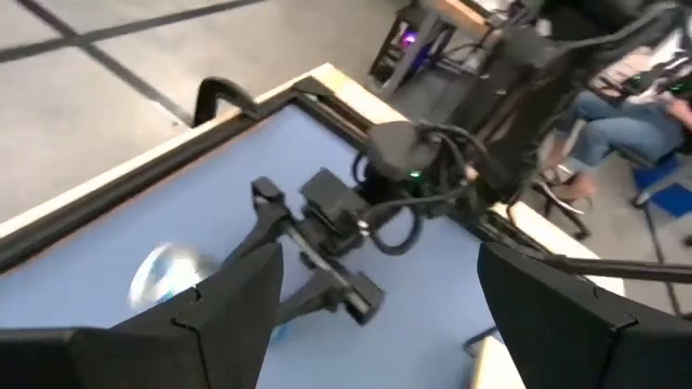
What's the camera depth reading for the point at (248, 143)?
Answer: 527 millimeters.
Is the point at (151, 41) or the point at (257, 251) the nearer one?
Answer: The point at (257, 251).
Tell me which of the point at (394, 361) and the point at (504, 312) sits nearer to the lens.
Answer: The point at (504, 312).
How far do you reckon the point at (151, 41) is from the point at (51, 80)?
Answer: 548 millimeters.
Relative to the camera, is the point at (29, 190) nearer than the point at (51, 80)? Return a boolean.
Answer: True
